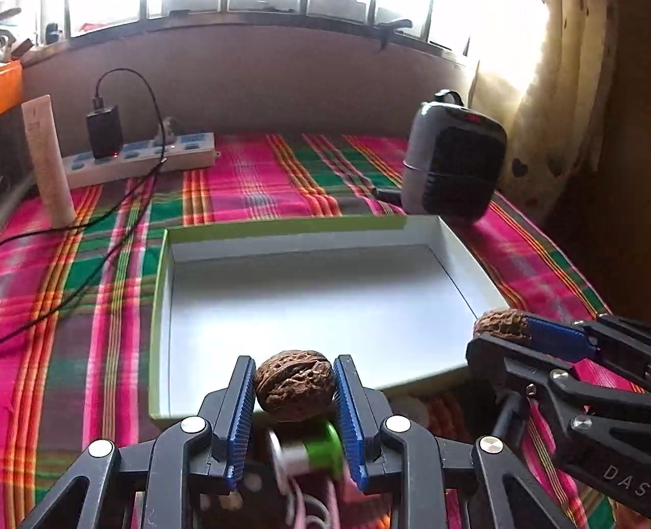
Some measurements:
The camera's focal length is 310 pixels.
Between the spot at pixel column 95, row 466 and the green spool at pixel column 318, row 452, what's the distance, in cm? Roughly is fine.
About 10 cm apart.
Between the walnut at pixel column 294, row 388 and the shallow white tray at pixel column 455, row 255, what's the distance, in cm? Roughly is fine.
About 21 cm apart.
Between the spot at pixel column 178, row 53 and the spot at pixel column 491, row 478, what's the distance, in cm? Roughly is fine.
About 59 cm apart.
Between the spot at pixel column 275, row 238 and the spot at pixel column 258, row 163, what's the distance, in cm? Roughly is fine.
About 20 cm apart.
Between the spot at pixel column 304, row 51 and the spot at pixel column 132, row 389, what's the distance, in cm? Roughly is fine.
About 56 cm apart.
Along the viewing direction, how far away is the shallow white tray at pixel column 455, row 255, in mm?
Roughly 263 mm from the viewpoint.
